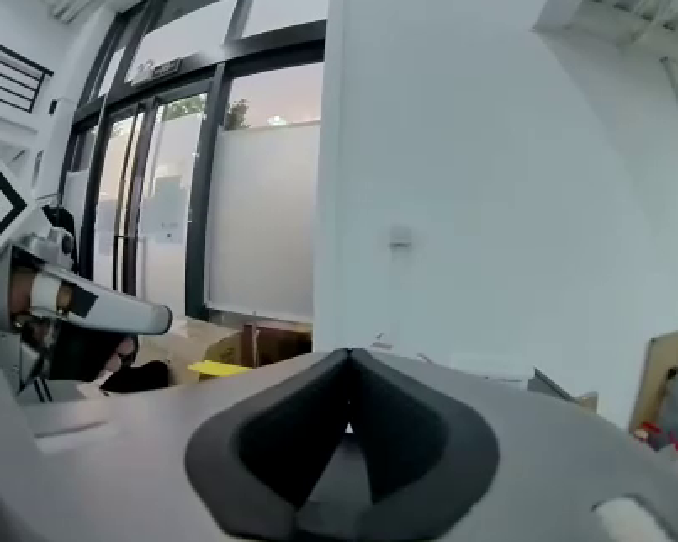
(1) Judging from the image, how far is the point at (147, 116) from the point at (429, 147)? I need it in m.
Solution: 2.39 metres
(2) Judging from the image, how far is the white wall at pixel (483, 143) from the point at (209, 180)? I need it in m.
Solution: 1.69 metres
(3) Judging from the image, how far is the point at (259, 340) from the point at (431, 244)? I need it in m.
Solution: 1.06 metres
